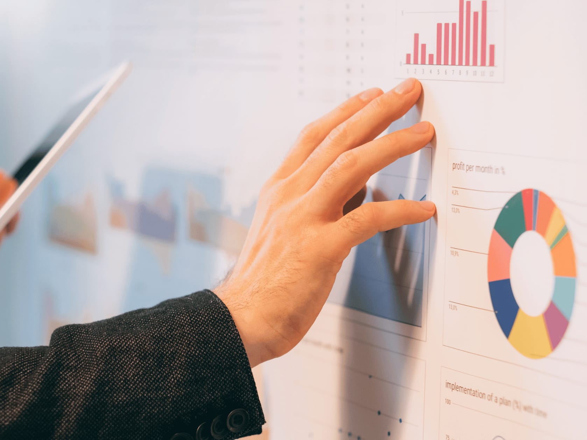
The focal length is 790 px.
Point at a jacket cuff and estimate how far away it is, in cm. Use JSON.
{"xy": [211, 373], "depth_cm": 50.2}
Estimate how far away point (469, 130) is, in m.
0.512
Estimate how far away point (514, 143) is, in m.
0.490
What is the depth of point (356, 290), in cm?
60.5
